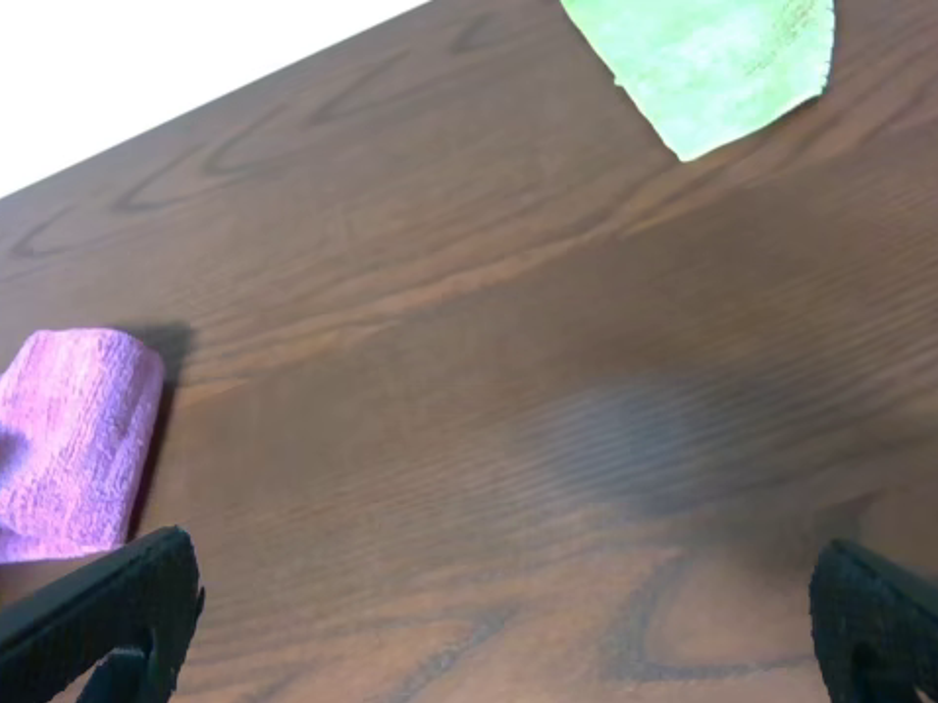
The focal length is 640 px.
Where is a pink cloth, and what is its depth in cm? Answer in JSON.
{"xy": [30, 491], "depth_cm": 36.5}
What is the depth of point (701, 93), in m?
0.407
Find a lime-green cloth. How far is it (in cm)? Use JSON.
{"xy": [715, 61], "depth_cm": 41.2}
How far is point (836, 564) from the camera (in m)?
0.088
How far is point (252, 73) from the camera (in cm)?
60.9
